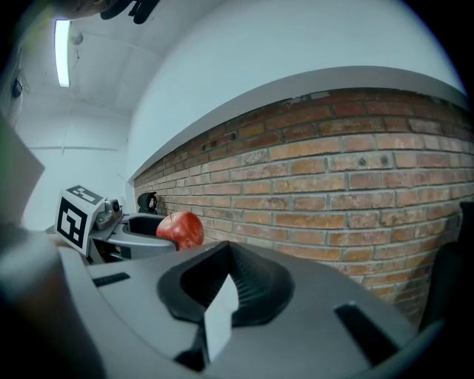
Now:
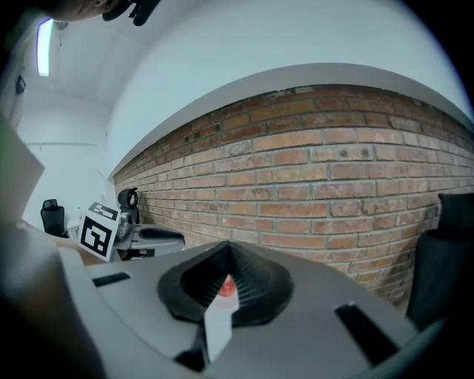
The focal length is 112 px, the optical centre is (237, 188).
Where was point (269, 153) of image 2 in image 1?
[286, 162]
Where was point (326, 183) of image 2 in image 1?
[344, 194]
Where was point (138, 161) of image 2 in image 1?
[158, 166]
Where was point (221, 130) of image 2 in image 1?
[236, 139]
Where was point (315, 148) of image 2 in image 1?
[332, 157]
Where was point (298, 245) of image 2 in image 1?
[312, 256]
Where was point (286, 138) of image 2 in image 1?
[303, 146]
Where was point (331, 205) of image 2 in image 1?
[348, 216]
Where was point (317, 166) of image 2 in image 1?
[335, 175]
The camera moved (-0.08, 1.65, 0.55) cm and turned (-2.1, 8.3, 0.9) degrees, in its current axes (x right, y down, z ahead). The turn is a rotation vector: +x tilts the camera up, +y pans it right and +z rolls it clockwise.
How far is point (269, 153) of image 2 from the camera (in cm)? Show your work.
Same point in image 1: (286, 162)
Lens distortion: small
Corrected for the turn = (286, 162) rotated by (2.1, -8.3, -0.9) degrees = (268, 158)
Shift in y = 158 - 153 = 5 px, too small to triangulate
Estimated depth ≈ 35.7 cm
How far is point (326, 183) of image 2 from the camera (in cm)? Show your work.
Same point in image 1: (344, 194)
Lens distortion: too large to triangulate
Estimated depth ≈ 29.1 cm
